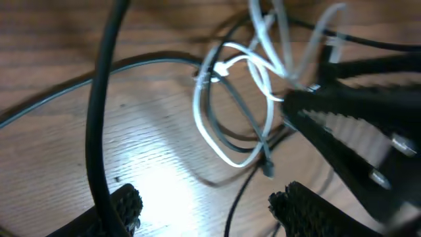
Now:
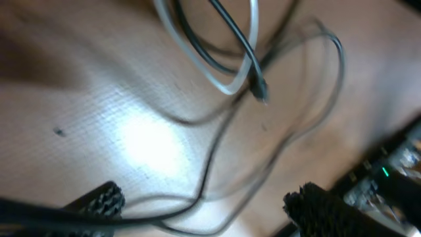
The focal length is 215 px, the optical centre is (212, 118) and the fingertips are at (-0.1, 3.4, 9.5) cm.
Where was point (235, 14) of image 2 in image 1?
[255, 112]
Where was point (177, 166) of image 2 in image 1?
[195, 221]
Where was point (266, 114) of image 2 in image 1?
[271, 186]
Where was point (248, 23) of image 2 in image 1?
[264, 118]
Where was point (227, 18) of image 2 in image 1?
[247, 116]
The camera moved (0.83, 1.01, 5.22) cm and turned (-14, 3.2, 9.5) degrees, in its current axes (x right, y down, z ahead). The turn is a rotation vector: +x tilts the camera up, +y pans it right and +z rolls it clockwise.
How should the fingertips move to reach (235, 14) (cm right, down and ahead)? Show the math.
In image 1: (255, 112)
Lens distortion: small
With the camera's turn undone = (255, 112) rotated by (14, -3.2, -9.5) degrees = (238, 52)
Disparity in y = 52 − 14 = 38 px
Pixels from centre = 52 − 118 = -66 px
Depth = (focal length × move down − pixels from centre × move ahead) ÷ disparity = (215 × 1.01 − (-66) × 5.22) ÷ 38 = (217.15 − (-344.52)) ÷ 38 = 561.67 ÷ 38 = 14.8 cm
Right of the camera = (x − centre x) × depth ÷ focal length = (235 − 212) × 14.8 ÷ 215 = 1.6 cm
Down from the camera = (y − centre y) × depth ÷ focal length = (14 − 118) × 14.8 ÷ 215 = -7.2 cm
From the fingertips = (right, down, depth) − fingertips = (1.6, -7.2, 14.8) − (-0.1, 3.4, 9.5) = (1.7, -10.6, 5.3) cm
Between the fingers? no
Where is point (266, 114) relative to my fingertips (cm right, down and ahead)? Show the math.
In image 1: (271, 186)
Lens distortion: small
With the camera's turn undone = (271, 186) rotated by (14, -3.2, -9.5) degrees = (262, 122)
Disparity in y = 122 − 114 = 8 px, too small to triangulate
Depth by eye ≈ 21.5 cm
Right of the camera = (x − centre x) × depth ÷ focal length = (266 − 212) × 21.5 ÷ 215 = 5.4 cm
Down from the camera = (y − centre y) × depth ÷ focal length = (114 − 118) × 21.5 ÷ 215 = -0.4 cm
From the fingertips = (right, down, depth) − fingertips = (5.4, -0.4, 21.5) − (-0.1, 3.4, 9.5) = (5.5, -3.8, 12.0) cm
Between the fingers? no
